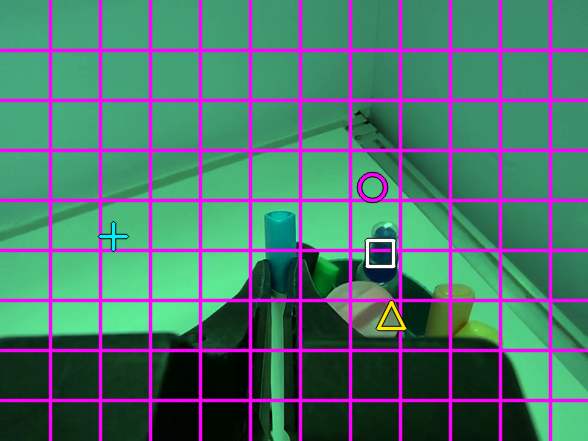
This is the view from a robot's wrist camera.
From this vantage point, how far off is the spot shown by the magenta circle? 47.3 cm
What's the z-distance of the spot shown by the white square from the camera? 22.8 cm
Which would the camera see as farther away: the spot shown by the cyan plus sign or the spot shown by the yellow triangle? the spot shown by the cyan plus sign
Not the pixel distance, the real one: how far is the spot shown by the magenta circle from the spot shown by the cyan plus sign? 33.1 cm
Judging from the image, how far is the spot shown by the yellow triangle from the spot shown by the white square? 4.6 cm
